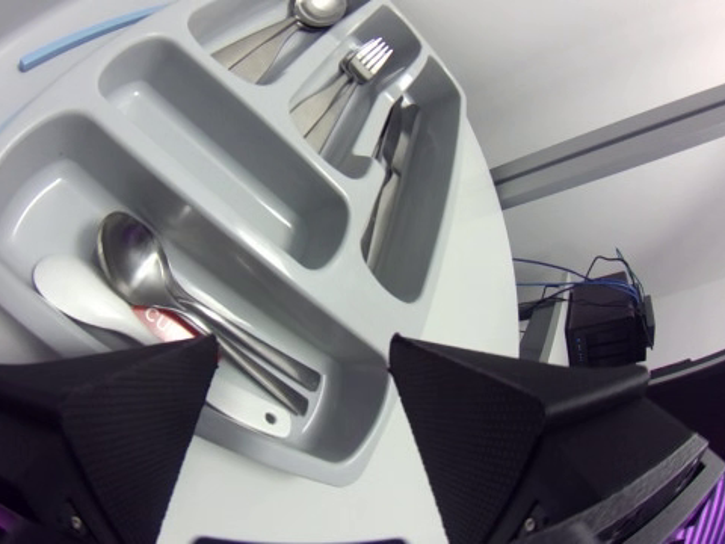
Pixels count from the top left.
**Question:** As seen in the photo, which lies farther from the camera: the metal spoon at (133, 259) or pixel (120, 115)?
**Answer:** That's the metal spoon at (133, 259).

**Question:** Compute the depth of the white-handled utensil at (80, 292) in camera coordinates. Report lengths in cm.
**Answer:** 8.9 centimetres from the camera.

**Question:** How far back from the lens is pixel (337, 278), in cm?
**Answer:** Maybe 14.8 centimetres.

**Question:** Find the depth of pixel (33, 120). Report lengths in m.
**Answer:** Roughly 0.063 metres from the viewpoint.

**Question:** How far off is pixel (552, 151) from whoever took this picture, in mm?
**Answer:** Maybe 454 millimetres.

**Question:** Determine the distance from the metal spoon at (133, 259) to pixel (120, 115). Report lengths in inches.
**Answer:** About 2.1 inches.

